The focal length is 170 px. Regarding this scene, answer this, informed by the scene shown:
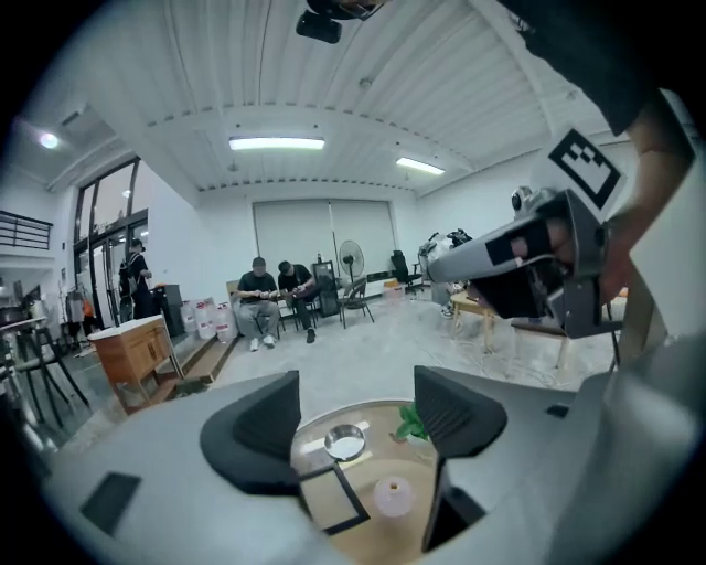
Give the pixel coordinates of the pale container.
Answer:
(394, 496)

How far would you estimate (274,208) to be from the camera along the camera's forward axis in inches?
128.80

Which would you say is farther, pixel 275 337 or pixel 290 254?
pixel 290 254

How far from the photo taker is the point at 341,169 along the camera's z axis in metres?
3.044

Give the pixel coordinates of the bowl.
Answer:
[344, 443]

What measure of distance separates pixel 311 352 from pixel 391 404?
1523 mm

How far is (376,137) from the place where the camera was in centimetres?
211.9

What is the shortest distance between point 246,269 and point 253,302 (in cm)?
130.2

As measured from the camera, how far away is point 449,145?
2.256 meters

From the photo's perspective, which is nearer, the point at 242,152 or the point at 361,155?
the point at 242,152

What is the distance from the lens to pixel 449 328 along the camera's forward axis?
6.123ft

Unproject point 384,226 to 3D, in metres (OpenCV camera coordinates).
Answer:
(0.789, -1.572, 4.367)

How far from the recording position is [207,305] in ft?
7.012

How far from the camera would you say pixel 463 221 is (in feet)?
11.511

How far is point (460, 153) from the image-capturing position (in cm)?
250.6

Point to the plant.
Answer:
(414, 423)

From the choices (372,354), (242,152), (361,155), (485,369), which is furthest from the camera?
(361,155)

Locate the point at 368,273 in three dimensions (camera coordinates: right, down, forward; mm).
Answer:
(352, -294, 4302)

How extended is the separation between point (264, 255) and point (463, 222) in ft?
15.342

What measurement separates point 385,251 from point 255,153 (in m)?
3.605
